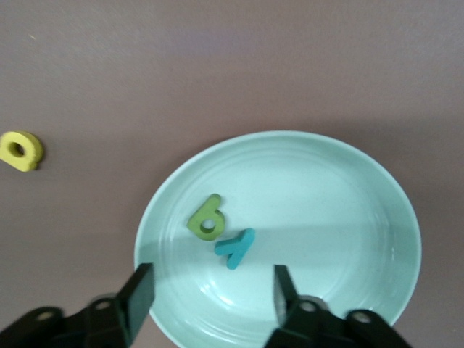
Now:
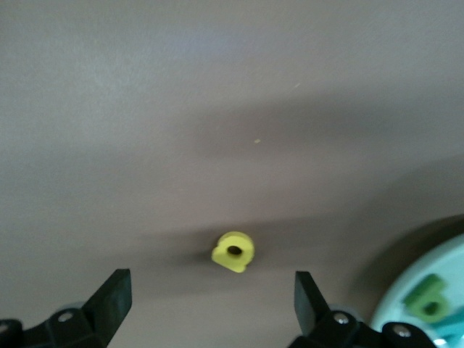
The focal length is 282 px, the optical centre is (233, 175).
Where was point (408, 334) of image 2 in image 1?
on the gripper
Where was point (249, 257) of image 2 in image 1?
[32, 156]
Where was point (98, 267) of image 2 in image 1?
out of view
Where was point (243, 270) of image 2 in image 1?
[27, 169]
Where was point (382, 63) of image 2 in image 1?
out of view
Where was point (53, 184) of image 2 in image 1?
out of view
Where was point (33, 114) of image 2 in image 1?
out of view
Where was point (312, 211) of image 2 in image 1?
[95, 116]
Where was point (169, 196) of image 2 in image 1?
out of view
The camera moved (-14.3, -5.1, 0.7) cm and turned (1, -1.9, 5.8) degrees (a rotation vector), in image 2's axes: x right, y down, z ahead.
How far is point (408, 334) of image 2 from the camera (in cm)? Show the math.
Same point in image 1: it moves with the camera, so can't triangulate
Depth: about 9.3 cm
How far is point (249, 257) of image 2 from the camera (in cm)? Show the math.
Same point in image 1: (32, 156)
Lens distortion: small
With the camera's turn undone = (32, 156) rotated by (-1, 1.9, -5.8) degrees = (45, 181)
Shift in x = 45 - 249 = -204 px
Pixels from centre = 45 - 233 = -188 px
Depth = (focal length * move right - pixels from centre * move ahead) / shift = (282 * (-14.3) - (-188) * 0.7) / (-204) = (-4032.6 - (-131.6)) / (-204) = -3901 / (-204) = 19.1 cm
